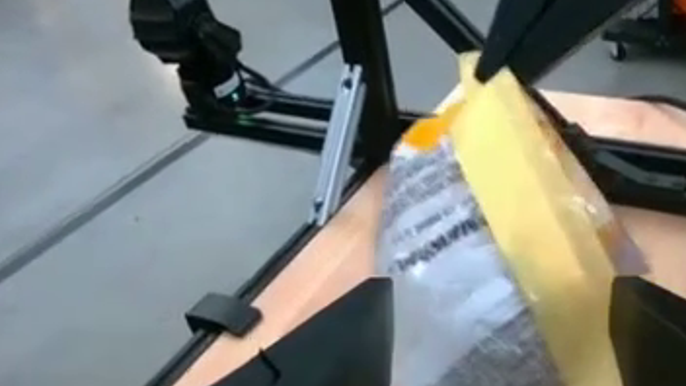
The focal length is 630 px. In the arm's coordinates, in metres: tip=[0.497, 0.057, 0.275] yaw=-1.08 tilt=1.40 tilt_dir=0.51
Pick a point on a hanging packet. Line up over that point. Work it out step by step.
Hanging packet: pixel (495, 287)
Spot straight below the gripper: (500, 313)
Offset right in the picture ≈ 0.000 m
Offset up in the picture ≈ 0.004 m
Picture right, in the arm's axes = (cos(yaw), sin(yaw)) = (cos(-1.08), sin(-1.08)) = (0.471, -0.882)
Picture up, in the arm's axes = (-sin(yaw), cos(yaw)) = (0.882, 0.471)
Move = offset right × picture right + offset up × picture up = 0.000 × (0.471, -0.882) + 0.004 × (0.882, 0.471) = (0.004, 0.002) m
New position = tip + move = (0.497, 0.057) + (0.004, 0.002) = (0.501, 0.059) m
Length of the move = √(0.004² + 0.002²) = 0.004 m
Lined up before the move (within 0.02 m)? 0.004 < 0.02, so yes
